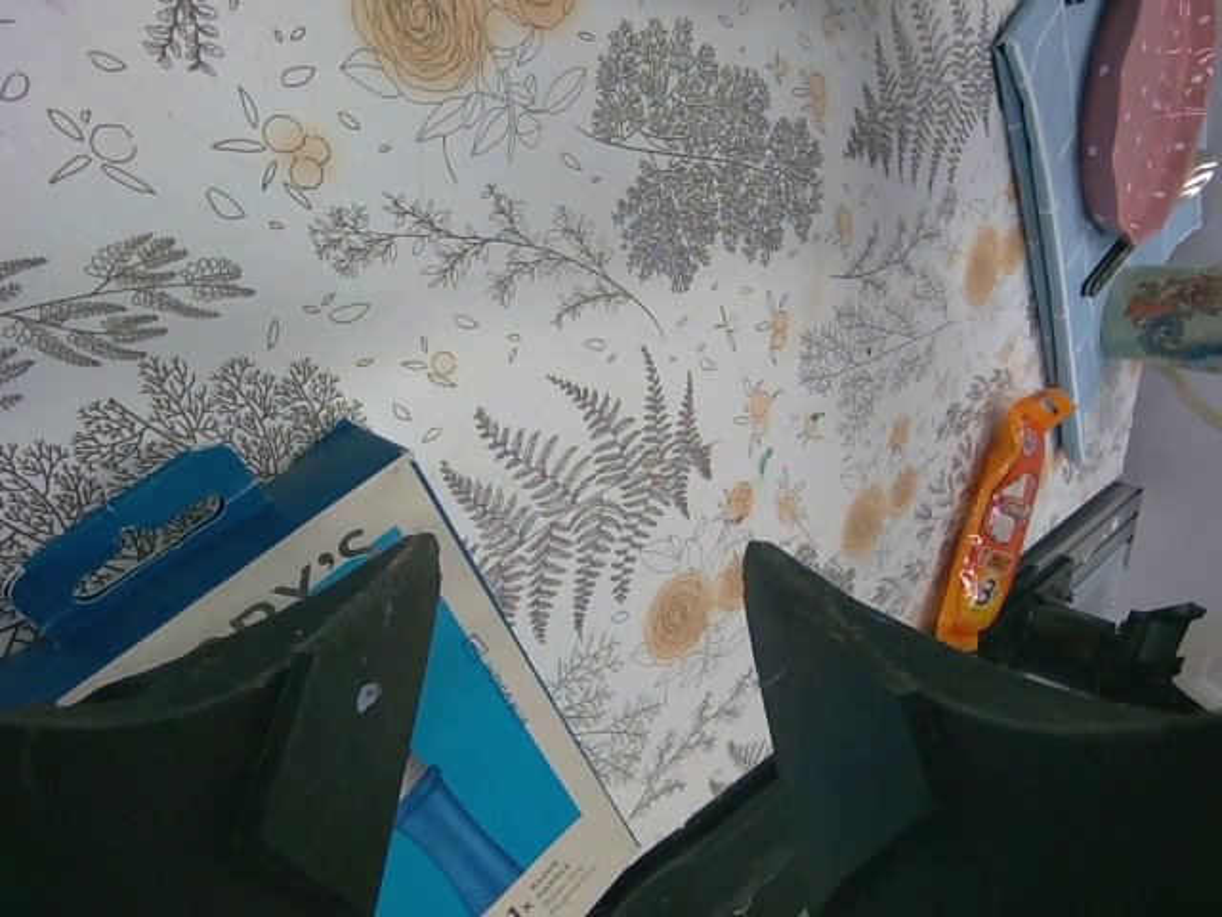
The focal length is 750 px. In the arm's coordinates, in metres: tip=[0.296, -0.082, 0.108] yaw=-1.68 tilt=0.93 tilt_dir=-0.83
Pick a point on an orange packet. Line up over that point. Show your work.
Orange packet: pixel (999, 516)
Where the gripper would land: (445, 497)
Error right in the image ≈ 0.417 m
Error up in the image ≈ -0.093 m
Image right, in the arm's axes = (cos(yaw), sin(yaw)) = (cos(-1.68), sin(-1.68)) = (-0.109, -0.994)
Image up, in the arm's axes = (-sin(yaw), cos(yaw)) = (0.994, -0.109)
Move = error right × image right + error up × image up = 0.417 × (-0.109, -0.994) + (-0.093) × (0.994, -0.109) = (-0.138, -0.404) m
Target = tip + move = (0.296, -0.082) + (-0.138, -0.404) = (0.158, -0.486) m
Distance to move = √((-0.138)² + (-0.404)²) = 0.427 m
Already lined up (within 0.02 m)? 0.427 ≥ 0.02, so no
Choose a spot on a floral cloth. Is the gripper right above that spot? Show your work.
Floral cloth: pixel (669, 268)
Where the gripper would land: (445, 497)
Error right in the image ≈ 0.114 m
Error up in the image ≈ 0.059 m
Image right, in the arm's axes = (cos(yaw), sin(yaw)) = (cos(-1.68), sin(-1.68)) = (-0.109, -0.994)
Image up, in the arm's axes = (-sin(yaw), cos(yaw)) = (0.994, -0.109)
Move = error right × image right + error up × image up = 0.114 × (-0.109, -0.994) + 0.059 × (0.994, -0.109) = (0.046, -0.120) m
Target = tip + move = (0.296, -0.082) + (0.046, -0.120) = (0.342, -0.202) m
Distance to move = √(0.046² + (-0.120)²) = 0.129 m
Lined up (within 0.02 m)? 0.129 ≥ 0.02, so no
